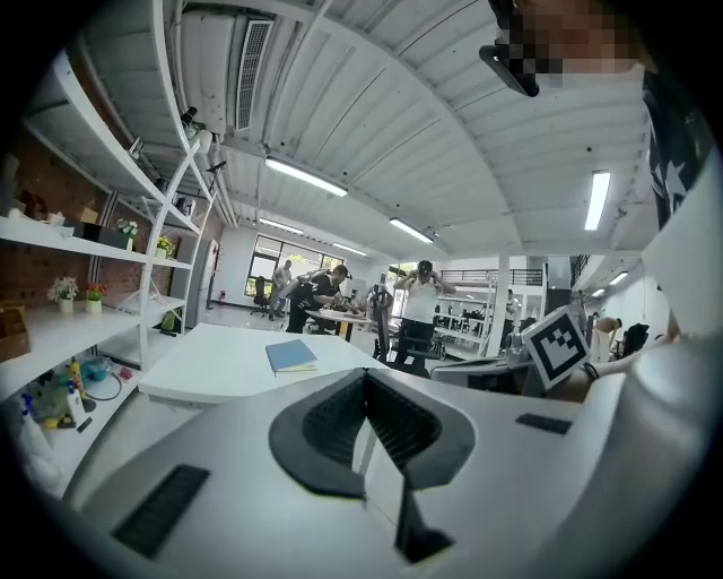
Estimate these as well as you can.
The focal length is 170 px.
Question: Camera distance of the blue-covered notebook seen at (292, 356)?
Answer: Depth: 55.4 cm.

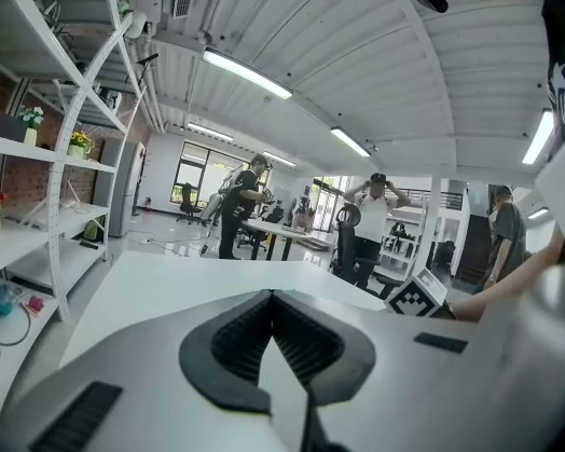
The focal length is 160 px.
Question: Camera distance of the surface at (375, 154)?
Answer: Depth: 345.9 cm.

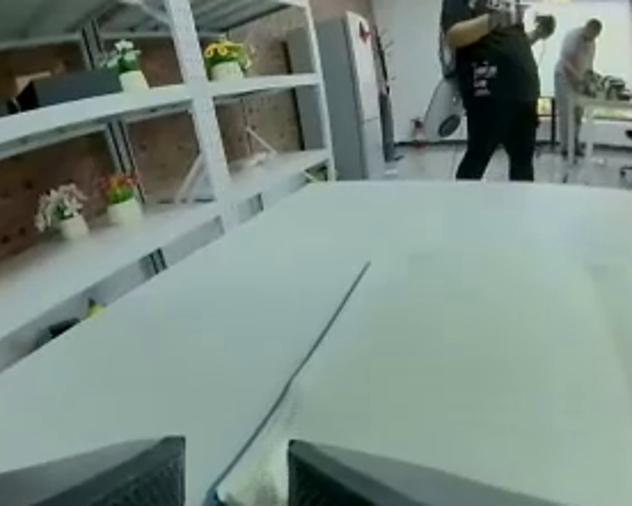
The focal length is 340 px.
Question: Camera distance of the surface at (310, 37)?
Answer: Depth: 175.5 cm.

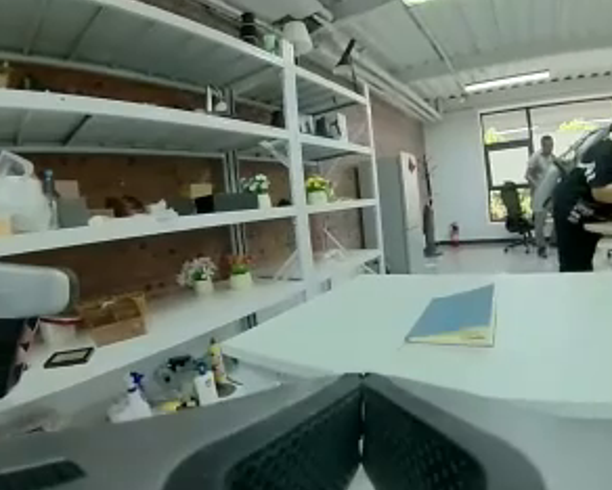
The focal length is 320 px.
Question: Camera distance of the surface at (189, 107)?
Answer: Depth: 186.9 cm.

